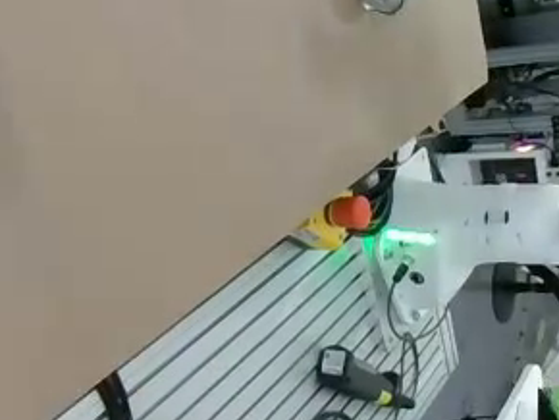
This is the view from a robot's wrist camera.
**Question:** How far is the surface at (20,282) located from the surface at (328,197)? Reply in plain English.
**Answer:** The direct distance between the surface at (20,282) and the surface at (328,197) works out to 349 mm.

**Question:** How far is the surface at (209,174) located from the surface at (380,417)? Reply in plain English.
**Answer:** The direct distance between the surface at (209,174) and the surface at (380,417) works out to 614 mm.

**Question:** How far is the surface at (45,338) located from the surface at (355,413)? Reply in plain English.
**Answer:** The direct distance between the surface at (45,338) and the surface at (355,413) works out to 627 mm.

**Question:** Estimate depth: the surface at (45,338). Reply in plain English.
**Answer:** The surface at (45,338) is at a depth of 433 mm.

**Question:** depth check: the surface at (328,197) vs the surface at (355,413), which is farther
Reply in plain English.
**Answer:** Of the surface at (328,197) and the surface at (355,413), the more distant from the viewpoint is the surface at (355,413).

**Question:** How far into the scene is the surface at (209,174), counting from the camera? Reply in plain English.
**Answer:** Looking through the camera, the surface at (209,174) is about 554 mm away.

**Question:** How far away from the viewer does the surface at (529,413) sit? Reply in plain English.
**Answer:** As far as I can tell, the surface at (529,413) is 1234 mm from the camera.

